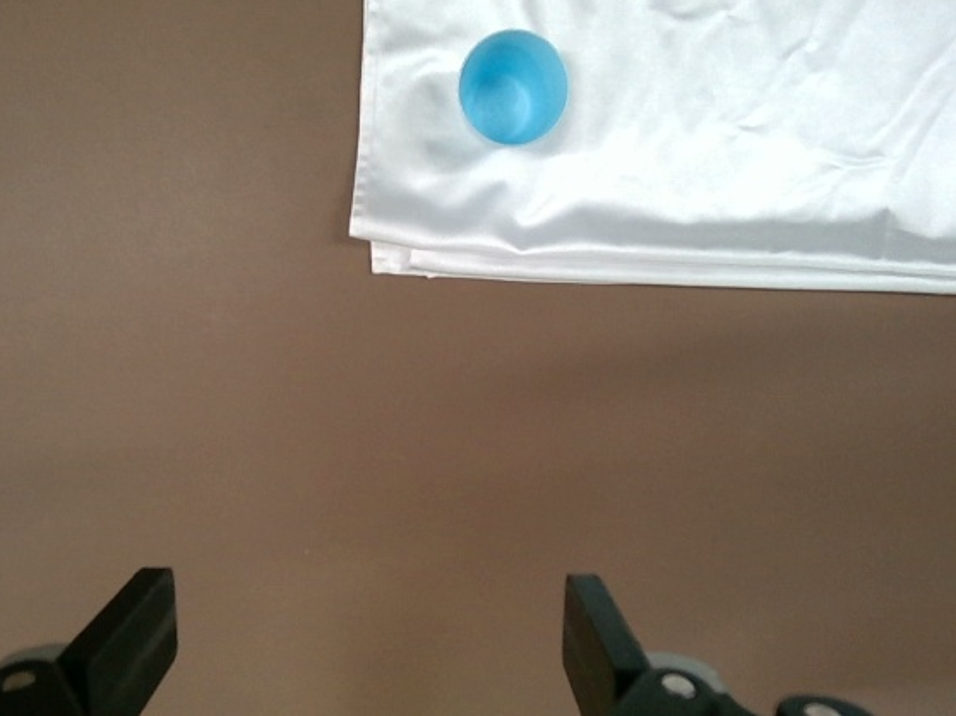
Operator: Estimate the sideways and vertical offset of the blue cup at (513, 76) from the gripper's line of sight. (Unit: mm) No need to be exact. Number only. Count left and up as positive.
Robot: -83, +236
Operator: If the end effector travels 600 mm straight along where it's pointed, does it stop short of the blue cup at (513, 76)?
Robot: No
